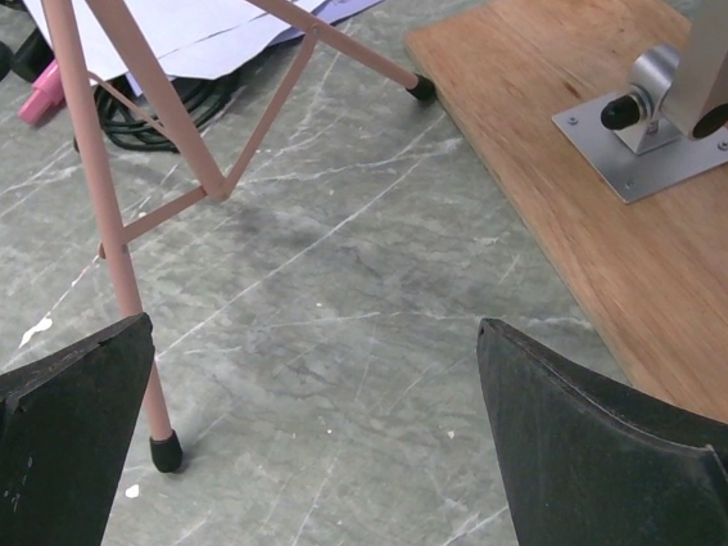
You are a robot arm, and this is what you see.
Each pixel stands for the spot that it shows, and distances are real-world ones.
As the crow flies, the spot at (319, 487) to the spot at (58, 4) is 31 cm.
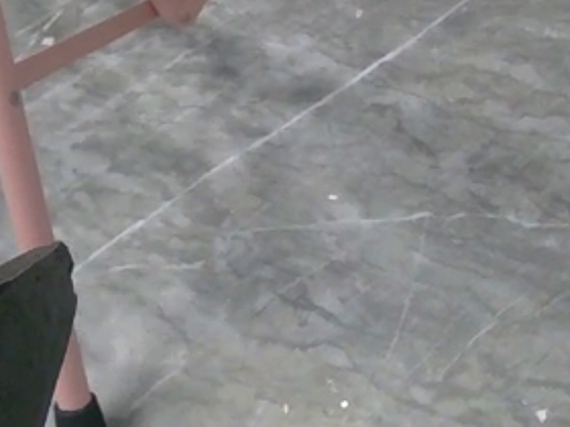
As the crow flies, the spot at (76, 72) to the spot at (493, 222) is 24 cm.
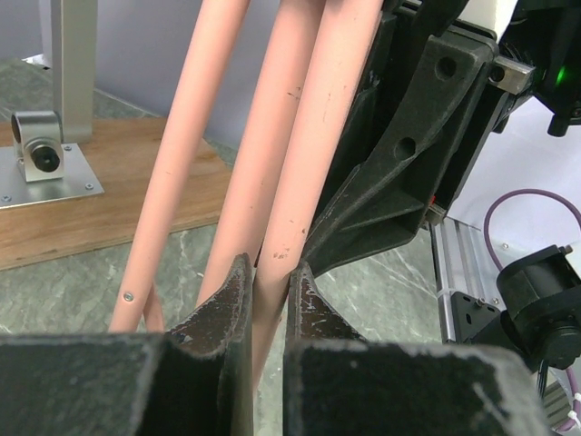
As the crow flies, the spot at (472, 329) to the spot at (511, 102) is 34 cm.
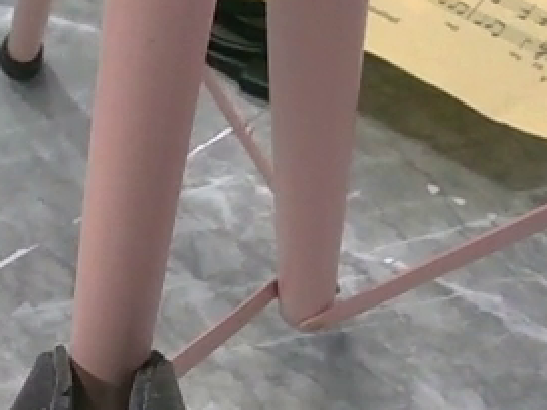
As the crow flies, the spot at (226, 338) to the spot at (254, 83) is 11 cm.
